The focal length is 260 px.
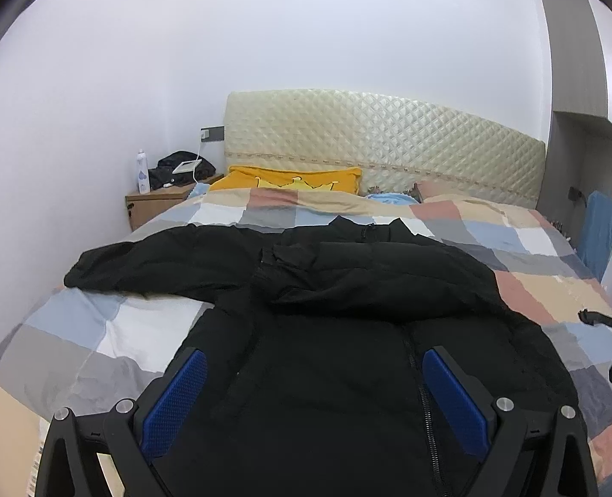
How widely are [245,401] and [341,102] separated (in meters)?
1.255

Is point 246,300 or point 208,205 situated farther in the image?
point 208,205

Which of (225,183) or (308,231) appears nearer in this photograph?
(308,231)

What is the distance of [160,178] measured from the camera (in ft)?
3.973

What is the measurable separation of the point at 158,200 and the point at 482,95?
1.755 metres

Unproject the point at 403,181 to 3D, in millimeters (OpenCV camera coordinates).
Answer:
(472, -335, 1198)

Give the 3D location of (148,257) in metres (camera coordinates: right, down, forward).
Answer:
(-0.326, 0.012, 0.475)

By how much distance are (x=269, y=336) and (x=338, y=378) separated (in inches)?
4.68

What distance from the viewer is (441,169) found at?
1135 mm

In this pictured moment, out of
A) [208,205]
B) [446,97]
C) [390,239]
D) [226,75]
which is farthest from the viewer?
[226,75]

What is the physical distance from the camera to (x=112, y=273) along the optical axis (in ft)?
1.477

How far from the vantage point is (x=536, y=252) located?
72.7 cm

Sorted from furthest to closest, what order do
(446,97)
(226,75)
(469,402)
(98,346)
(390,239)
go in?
1. (226,75)
2. (446,97)
3. (390,239)
4. (98,346)
5. (469,402)

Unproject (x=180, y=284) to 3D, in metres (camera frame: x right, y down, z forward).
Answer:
(-0.232, 0.062, 0.441)

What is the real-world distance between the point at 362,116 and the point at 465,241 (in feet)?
2.487

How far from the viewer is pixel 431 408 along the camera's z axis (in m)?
0.214

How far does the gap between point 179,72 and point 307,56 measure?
0.794m

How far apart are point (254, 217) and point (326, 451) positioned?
0.748m

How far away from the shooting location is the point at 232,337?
1.048 ft

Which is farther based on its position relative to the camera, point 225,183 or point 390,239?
point 225,183

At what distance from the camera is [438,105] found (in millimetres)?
1075

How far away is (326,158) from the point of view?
122.3 centimetres

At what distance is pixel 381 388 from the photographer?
0.809 feet
